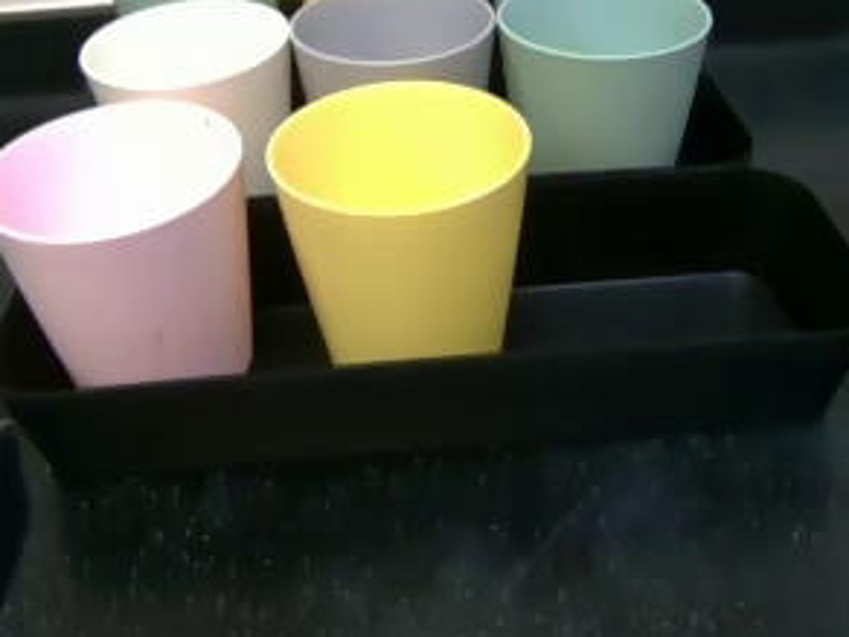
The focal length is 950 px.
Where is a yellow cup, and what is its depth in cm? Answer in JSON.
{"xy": [399, 152], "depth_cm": 30.0}
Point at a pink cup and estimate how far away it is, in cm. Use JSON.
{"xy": [109, 190], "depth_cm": 28.6}
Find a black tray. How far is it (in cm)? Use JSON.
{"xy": [696, 298], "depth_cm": 32.8}
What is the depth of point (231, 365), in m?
0.284
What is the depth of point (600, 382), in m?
0.265
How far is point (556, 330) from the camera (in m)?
0.321
